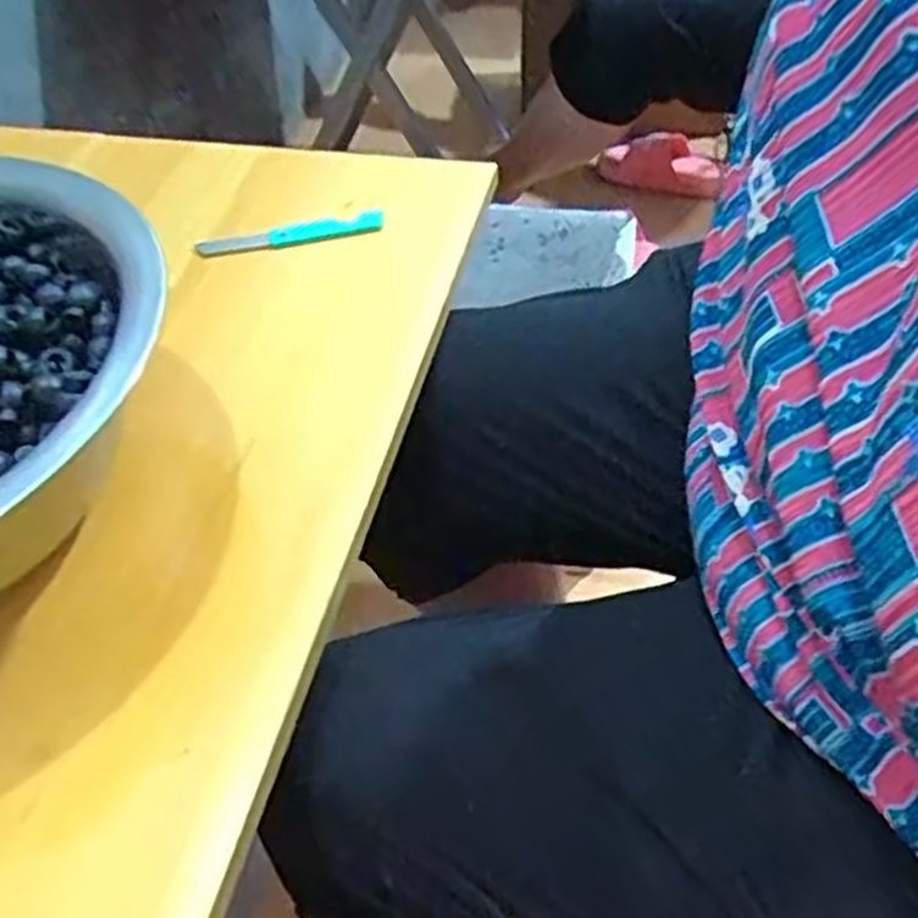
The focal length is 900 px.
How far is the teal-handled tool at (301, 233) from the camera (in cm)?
56.1
